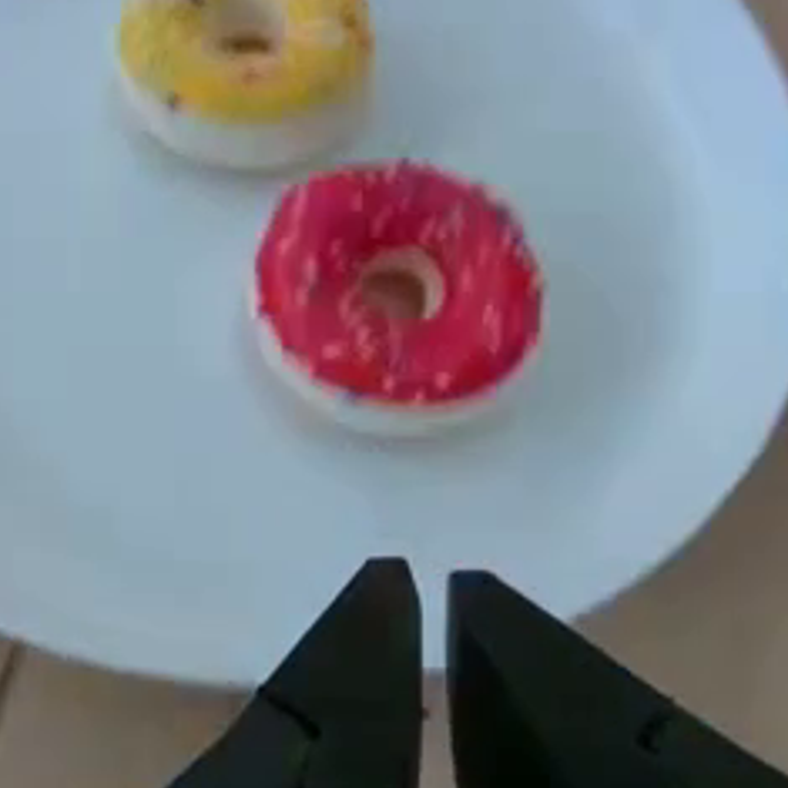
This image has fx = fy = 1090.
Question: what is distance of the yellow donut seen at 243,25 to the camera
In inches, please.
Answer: 8.0 in

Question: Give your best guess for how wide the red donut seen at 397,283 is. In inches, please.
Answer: 1.9 in

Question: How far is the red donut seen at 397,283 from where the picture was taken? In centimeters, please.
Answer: 18.7 cm

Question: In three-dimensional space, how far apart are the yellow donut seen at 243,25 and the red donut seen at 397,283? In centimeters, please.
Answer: 6.1 cm

